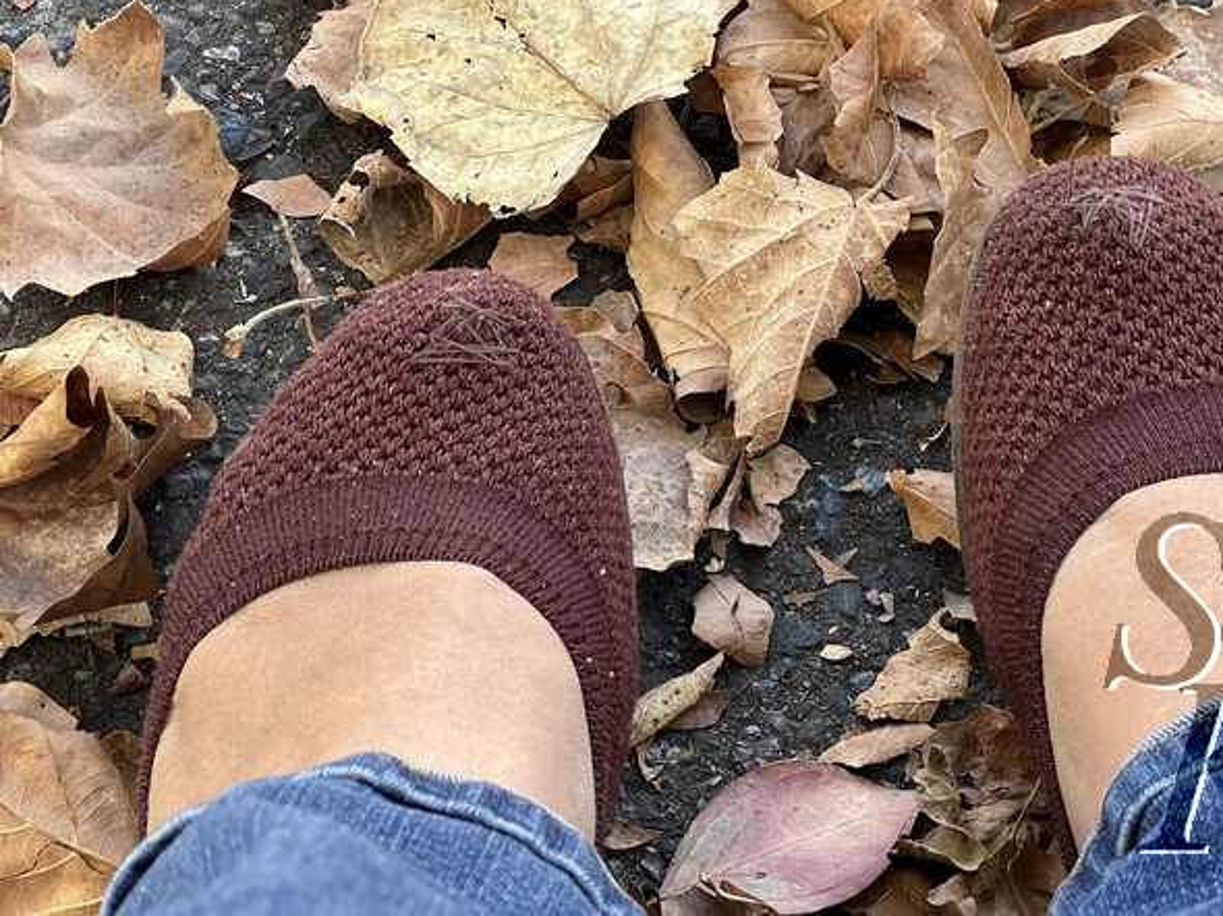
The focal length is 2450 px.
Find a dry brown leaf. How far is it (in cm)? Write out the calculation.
Position in the image: (664, 251)
Opposite edges: (649, 104), (691, 394)
Span in the image = sqrt((691 - 649)^2 + (394 - 104)^2) = 293 px
True span: about 6.7 cm
Distance from the camera = focal length * true span / span in the image = 2450 * 6.7 / 293 = 56.0 cm
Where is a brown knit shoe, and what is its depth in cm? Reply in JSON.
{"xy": [1149, 384], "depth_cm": 51.8}
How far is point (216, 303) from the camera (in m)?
0.570
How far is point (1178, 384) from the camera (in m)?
0.516
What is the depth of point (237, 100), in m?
0.585
